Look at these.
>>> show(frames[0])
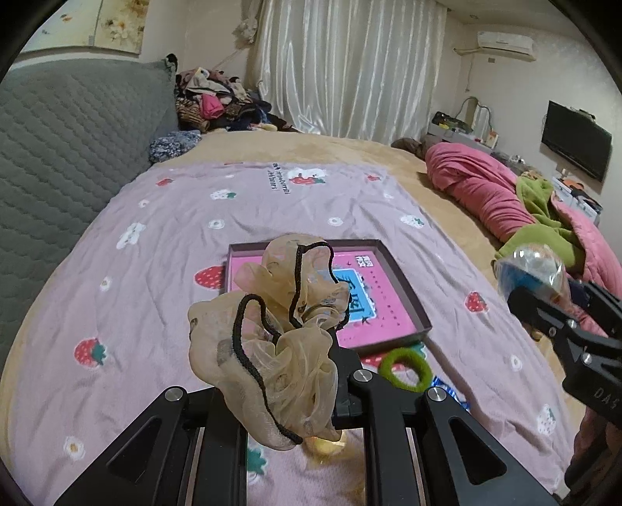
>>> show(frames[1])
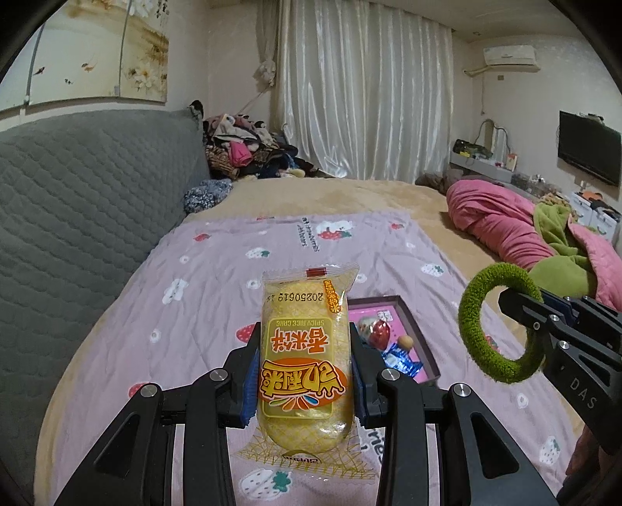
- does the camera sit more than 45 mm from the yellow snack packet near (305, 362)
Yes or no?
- Yes.
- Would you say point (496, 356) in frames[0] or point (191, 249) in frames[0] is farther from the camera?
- Point (191, 249) in frames[0].
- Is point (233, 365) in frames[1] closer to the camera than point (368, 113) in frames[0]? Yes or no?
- Yes.
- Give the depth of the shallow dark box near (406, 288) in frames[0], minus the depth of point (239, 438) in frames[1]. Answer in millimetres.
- 118 mm.
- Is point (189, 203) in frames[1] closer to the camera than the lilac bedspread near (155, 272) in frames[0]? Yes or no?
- No.
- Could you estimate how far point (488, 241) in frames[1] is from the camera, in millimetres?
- 752 mm.
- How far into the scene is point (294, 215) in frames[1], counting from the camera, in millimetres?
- 1008 mm.
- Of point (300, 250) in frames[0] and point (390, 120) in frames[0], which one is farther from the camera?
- Point (390, 120) in frames[0].
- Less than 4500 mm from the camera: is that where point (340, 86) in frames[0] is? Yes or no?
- Yes.
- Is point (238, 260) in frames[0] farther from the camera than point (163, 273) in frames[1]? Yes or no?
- No.
